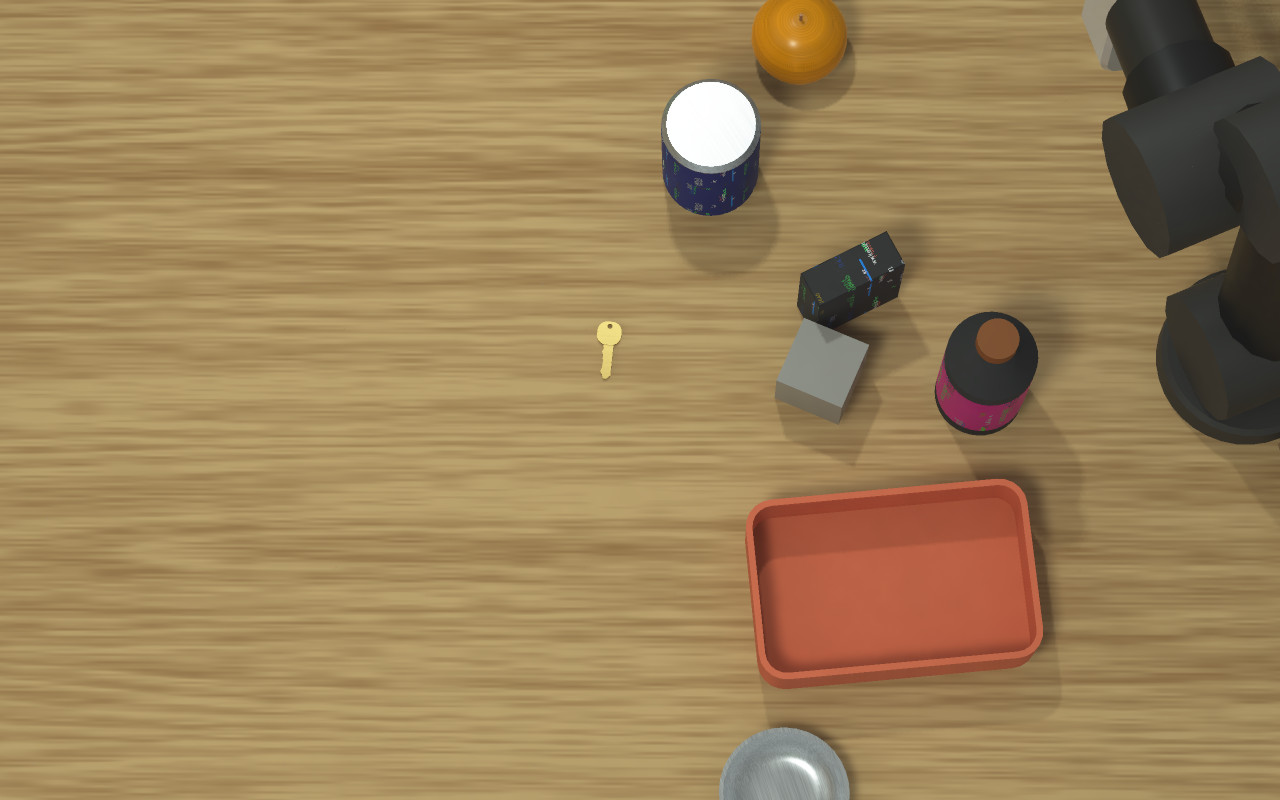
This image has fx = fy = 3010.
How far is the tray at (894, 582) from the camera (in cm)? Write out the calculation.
Real size ≈ 21.1 cm
Opposite edges: (751, 596), (1035, 570)
Size in the image = √((1035 - 751)² + (596 - 570)²) = 285 px
Distance = focal length · real size / size in the image = 3010 · 21.1 / 285 = 222.8 cm
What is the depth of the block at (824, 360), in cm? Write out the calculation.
Real size ≈ 6.5 cm
Opposite edges: (804, 410), (837, 332)
Size in the image = √((837 - 804)² + (410 - 332)²) = 85 px
Distance = focal length · real size / size in the image = 3010 · 6.5 / 85 = 230.2 cm
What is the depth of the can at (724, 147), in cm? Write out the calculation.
Real size ≈ 7.1 cm
Opposite edges: (662, 147), (759, 147)
Size in the image = 759 - 662 = 97 px
Distance = focal length · real size / size in the image = 3010 · 7.1 / 97 = 220.3 cm
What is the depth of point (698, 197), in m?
2.279
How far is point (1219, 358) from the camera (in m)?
2.146
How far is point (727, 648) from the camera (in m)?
2.239
